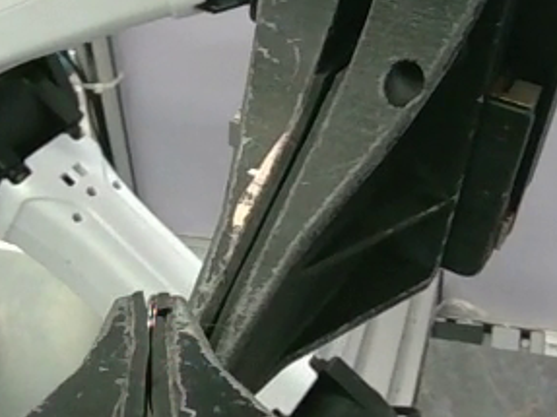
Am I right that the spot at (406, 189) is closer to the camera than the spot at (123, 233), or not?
yes
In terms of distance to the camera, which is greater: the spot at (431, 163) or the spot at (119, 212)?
the spot at (119, 212)
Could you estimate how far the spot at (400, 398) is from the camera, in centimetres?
approximately 64.3 cm
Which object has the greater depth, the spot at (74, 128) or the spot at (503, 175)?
the spot at (74, 128)
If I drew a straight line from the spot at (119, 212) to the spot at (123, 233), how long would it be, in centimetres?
approximately 1.3 cm
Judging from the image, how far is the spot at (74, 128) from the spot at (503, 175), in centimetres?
approximately 30.8 cm
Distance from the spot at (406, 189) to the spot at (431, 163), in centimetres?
approximately 0.8 cm
